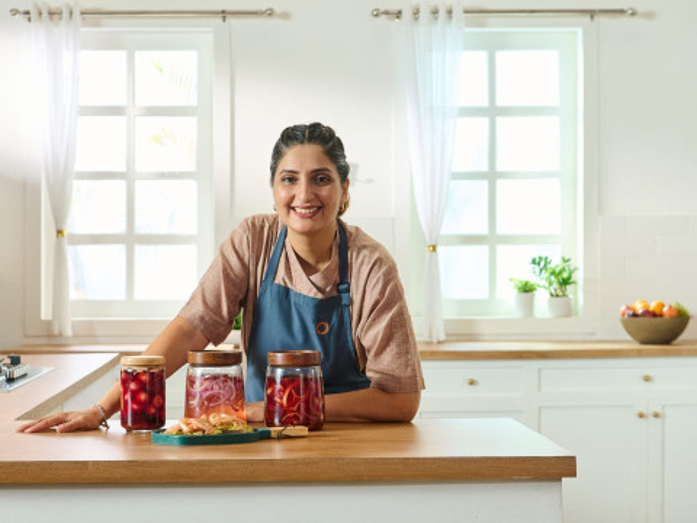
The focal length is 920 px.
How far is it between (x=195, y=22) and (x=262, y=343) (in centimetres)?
287

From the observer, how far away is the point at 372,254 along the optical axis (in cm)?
206

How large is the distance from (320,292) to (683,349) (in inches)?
103

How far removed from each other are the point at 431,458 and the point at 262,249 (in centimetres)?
86

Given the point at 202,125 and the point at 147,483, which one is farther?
the point at 202,125

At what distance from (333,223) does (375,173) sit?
2.62m

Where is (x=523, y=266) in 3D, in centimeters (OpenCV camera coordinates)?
(92, 3, 490)

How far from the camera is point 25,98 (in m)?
4.55

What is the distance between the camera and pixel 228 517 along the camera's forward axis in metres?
1.45

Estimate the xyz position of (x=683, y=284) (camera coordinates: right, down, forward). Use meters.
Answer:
(1.70, 0.11, 4.78)

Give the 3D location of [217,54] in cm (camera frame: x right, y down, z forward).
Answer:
(-66, -103, 458)

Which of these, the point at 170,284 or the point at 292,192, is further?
the point at 170,284

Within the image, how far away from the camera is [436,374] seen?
410 centimetres

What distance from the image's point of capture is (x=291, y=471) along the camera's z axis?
1.44 meters

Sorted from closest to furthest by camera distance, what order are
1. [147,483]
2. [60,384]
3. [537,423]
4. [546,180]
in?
[147,483] → [60,384] → [537,423] → [546,180]

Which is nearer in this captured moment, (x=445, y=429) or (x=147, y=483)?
(x=147, y=483)

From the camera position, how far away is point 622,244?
4.75 meters

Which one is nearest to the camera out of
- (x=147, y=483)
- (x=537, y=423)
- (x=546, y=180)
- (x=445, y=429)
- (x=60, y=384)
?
(x=147, y=483)

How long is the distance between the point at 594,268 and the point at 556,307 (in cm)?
28

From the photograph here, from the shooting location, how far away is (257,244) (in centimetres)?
218

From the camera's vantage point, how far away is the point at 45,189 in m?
4.57

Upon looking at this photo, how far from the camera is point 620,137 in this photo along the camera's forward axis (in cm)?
476

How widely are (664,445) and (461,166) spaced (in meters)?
1.69
